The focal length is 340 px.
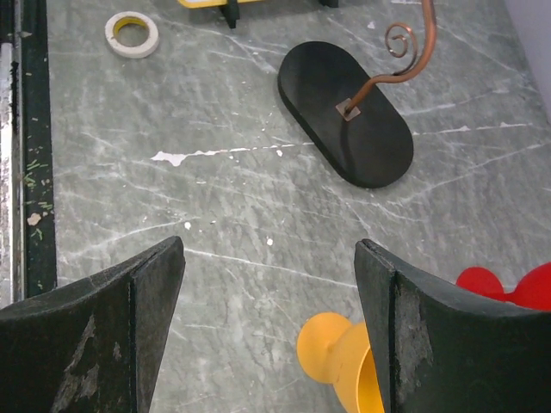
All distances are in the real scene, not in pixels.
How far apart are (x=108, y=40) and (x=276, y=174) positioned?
260 mm

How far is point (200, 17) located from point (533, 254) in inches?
21.95

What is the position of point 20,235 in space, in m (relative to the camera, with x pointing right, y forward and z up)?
(-0.273, 0.349, -0.033)

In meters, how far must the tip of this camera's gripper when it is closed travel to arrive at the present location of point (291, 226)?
0.254

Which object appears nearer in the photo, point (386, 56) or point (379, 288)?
point (379, 288)

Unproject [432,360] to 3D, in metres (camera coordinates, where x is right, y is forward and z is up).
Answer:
(0.035, 0.077, -0.036)

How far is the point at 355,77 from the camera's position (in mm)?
453

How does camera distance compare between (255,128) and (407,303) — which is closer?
(407,303)

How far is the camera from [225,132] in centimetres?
41.5

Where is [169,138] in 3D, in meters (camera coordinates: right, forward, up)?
(-0.133, 0.398, 0.077)

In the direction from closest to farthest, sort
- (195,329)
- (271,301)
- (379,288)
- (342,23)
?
(379,288), (195,329), (271,301), (342,23)

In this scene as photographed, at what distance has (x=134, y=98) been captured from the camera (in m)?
0.402

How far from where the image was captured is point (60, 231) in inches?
13.79

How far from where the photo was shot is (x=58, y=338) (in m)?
0.062

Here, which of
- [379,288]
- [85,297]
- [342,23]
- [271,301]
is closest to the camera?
[85,297]

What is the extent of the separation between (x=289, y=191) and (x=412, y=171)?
0.575 feet

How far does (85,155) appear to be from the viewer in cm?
37.5

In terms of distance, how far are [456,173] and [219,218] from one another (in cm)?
33.2

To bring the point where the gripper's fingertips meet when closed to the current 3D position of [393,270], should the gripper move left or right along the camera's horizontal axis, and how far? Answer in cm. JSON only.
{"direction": "right", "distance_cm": 3.7}

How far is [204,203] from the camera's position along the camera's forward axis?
388 mm

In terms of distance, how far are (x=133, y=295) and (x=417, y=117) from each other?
18.72 inches

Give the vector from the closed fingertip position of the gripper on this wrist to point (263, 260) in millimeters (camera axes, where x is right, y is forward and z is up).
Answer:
(-19, 237, -47)

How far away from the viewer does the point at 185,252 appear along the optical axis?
371 mm

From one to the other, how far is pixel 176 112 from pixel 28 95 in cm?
16.9

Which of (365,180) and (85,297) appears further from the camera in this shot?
(365,180)

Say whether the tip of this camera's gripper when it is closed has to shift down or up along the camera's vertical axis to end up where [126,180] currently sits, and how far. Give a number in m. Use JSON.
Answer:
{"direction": "up", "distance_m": 0.043}

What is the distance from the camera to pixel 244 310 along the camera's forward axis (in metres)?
0.369
